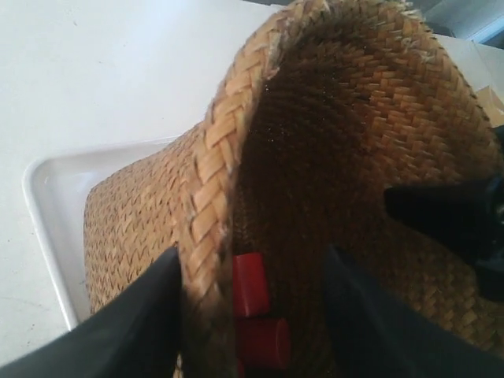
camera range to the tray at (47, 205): 33.2 centimeters
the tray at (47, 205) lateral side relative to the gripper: Left
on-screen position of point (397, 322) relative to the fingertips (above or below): Below
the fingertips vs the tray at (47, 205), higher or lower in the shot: Lower
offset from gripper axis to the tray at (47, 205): 17.4 centimeters to the left, 7.1 centimeters down
